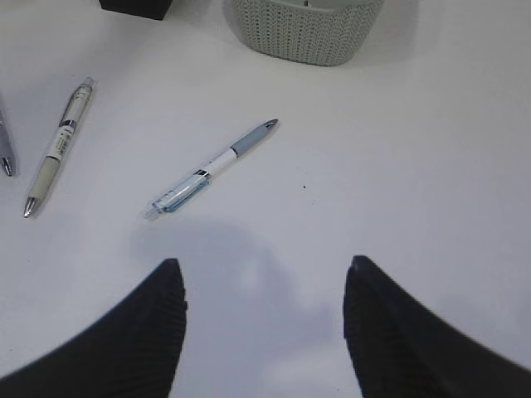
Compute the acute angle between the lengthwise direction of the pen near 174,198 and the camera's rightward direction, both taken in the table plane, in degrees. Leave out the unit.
43
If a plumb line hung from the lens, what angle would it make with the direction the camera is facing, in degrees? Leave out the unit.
27
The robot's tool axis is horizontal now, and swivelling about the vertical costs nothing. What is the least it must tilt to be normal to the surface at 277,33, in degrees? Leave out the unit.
11
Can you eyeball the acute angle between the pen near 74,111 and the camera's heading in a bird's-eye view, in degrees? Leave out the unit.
3
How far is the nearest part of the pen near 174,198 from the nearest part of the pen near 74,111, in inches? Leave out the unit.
3.3
